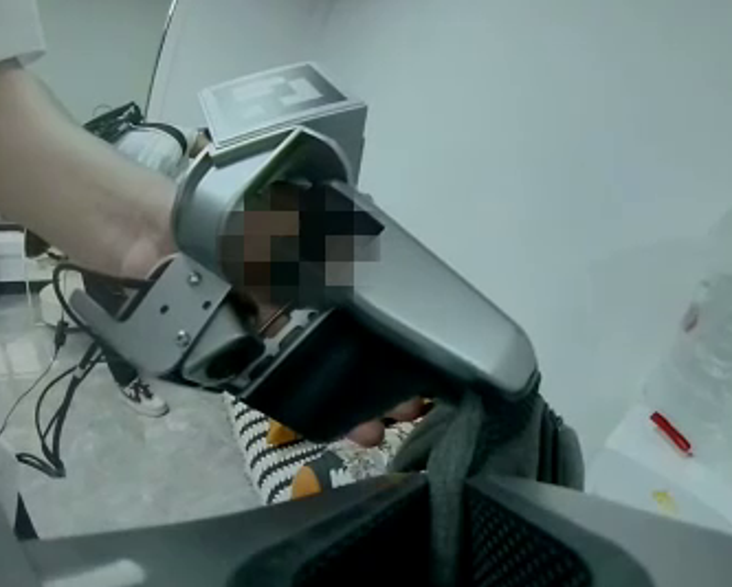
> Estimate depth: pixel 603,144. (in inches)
26.7 inches
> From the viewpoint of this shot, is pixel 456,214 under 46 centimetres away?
Nope
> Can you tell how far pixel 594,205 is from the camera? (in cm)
70.5 centimetres
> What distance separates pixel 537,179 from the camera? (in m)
0.849 metres
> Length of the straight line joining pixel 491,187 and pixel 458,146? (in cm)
23.7 centimetres
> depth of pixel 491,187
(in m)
0.989 metres
